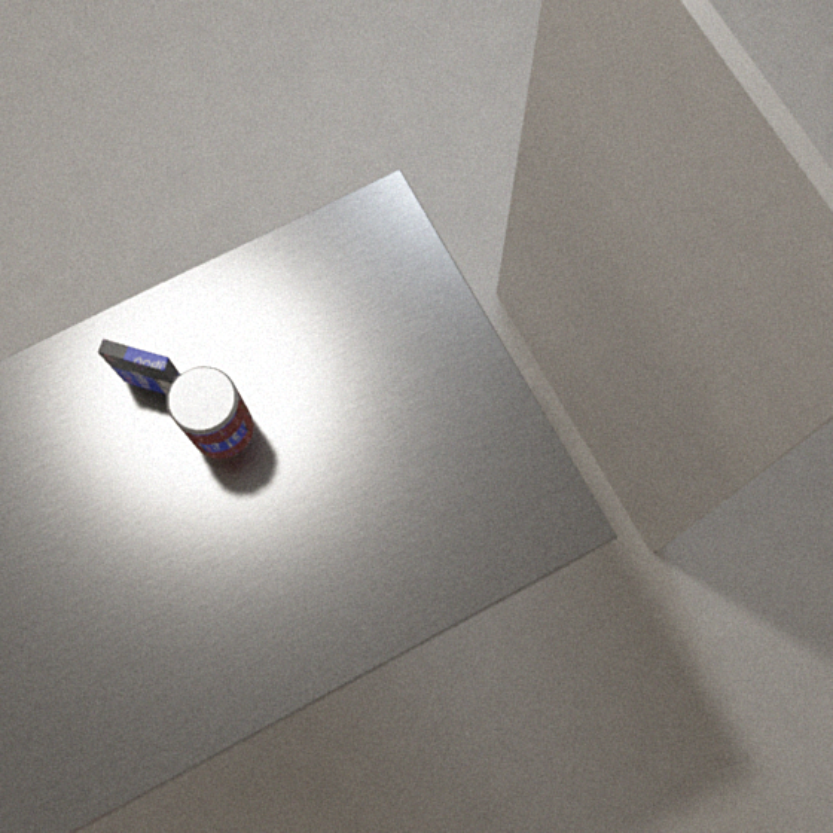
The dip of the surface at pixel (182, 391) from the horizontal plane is 0 deg.
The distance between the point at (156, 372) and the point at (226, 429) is 4 inches.
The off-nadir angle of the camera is 17 deg.
